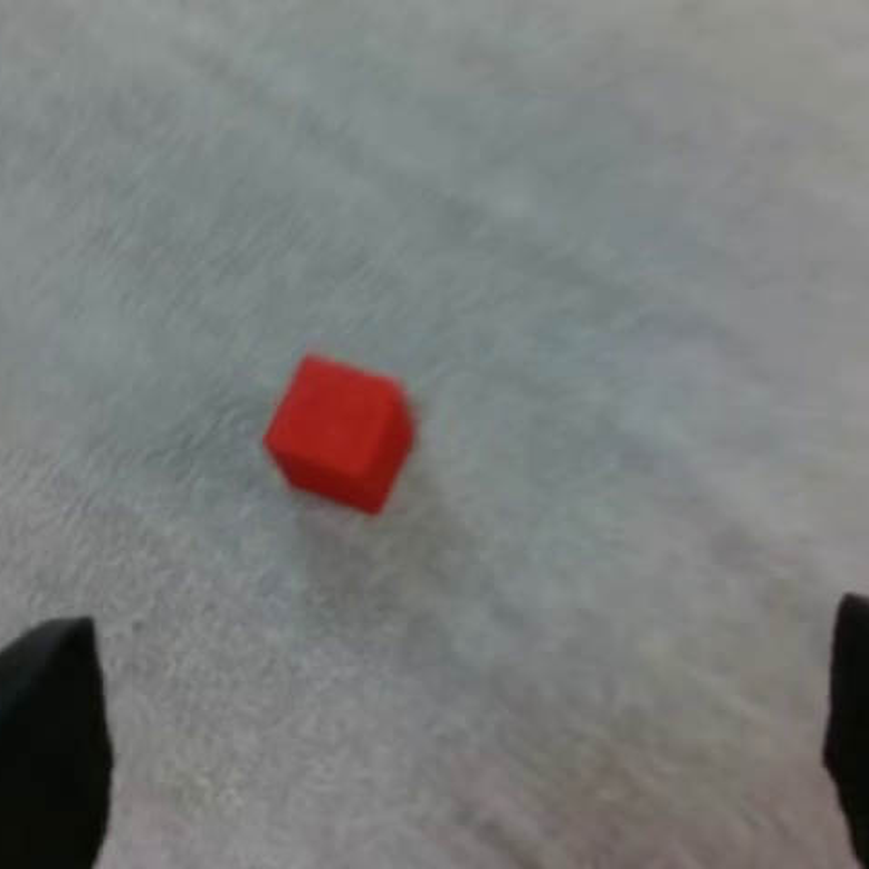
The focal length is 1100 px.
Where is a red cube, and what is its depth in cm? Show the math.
Location: (341, 433)
Edge pixels: (278, 406), (406, 457)
Apparent size = √((406 - 278)² + (457 - 406)²) = 138 px
True size ≈ 5.3 cm
Distance from the camera = focal length · true size / apparent size = 1100 · 5.3 / 138 = 42.2 cm
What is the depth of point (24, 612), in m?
0.412
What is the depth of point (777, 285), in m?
0.432
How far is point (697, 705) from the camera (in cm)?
36.8
